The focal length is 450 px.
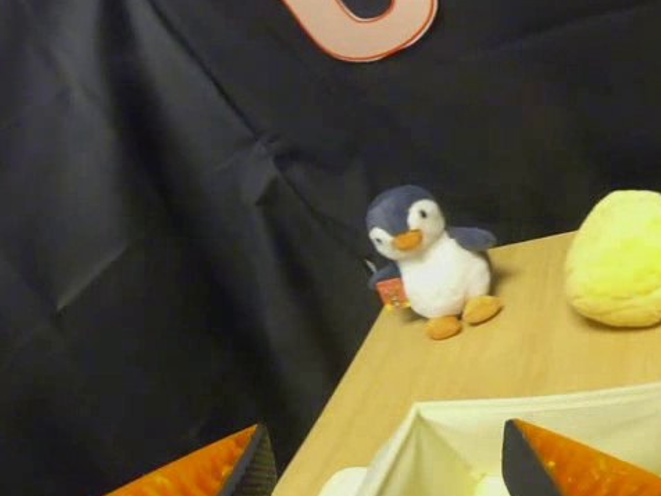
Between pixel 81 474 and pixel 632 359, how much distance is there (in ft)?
2.807

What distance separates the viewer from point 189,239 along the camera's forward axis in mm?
900

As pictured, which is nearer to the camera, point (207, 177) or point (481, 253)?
point (481, 253)

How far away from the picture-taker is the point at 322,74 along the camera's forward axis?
79.0 cm

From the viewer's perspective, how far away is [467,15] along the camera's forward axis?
0.578m

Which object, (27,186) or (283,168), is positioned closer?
(27,186)

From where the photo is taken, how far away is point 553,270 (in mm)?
577

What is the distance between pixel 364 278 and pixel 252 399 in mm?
402

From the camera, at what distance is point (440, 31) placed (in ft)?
2.029

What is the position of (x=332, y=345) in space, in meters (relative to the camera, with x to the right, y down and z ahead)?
(0.002, 0.255, 1.022)

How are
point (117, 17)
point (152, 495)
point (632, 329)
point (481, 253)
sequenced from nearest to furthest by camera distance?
1. point (152, 495)
2. point (632, 329)
3. point (481, 253)
4. point (117, 17)

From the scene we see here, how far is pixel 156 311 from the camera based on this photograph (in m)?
0.789

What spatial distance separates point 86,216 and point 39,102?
273mm

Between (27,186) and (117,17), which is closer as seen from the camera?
(27,186)

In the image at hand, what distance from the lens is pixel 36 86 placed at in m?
0.683

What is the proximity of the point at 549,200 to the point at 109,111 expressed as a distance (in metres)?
0.830

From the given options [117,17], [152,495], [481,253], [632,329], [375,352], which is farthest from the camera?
[117,17]

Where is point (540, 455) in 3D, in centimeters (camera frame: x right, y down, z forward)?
(5.9, 6.9, 10.9)

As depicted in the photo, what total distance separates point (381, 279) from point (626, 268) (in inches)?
13.11

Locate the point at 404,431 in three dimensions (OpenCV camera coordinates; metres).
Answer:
(0.047, 0.142, 0.282)

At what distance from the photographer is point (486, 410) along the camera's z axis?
0.869ft

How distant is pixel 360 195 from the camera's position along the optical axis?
3.089 feet

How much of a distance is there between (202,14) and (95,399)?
0.878 m
